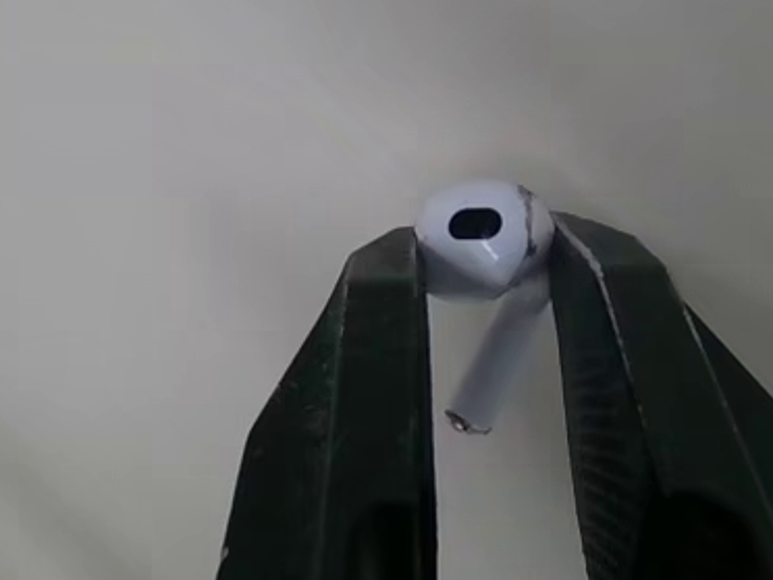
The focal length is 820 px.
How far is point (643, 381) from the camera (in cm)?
6.6
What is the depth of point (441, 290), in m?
0.10
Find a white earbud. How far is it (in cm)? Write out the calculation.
Pixel: (485, 231)
Endpoints: (477, 181), (511, 384)
Apparent size = √((511 − 477)² + (384 − 181)²) = 206 px
Real size ≈ 2.6 cm
Distance from the camera = focal length × real size / apparent size = 820 × 2.6 / 206 = 10.3 cm
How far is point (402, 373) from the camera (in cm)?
6.9
